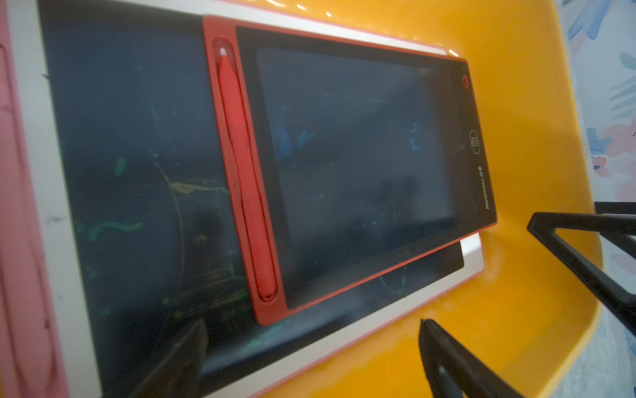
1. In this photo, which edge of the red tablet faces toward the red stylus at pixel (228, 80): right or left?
left
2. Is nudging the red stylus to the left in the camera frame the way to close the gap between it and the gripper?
no
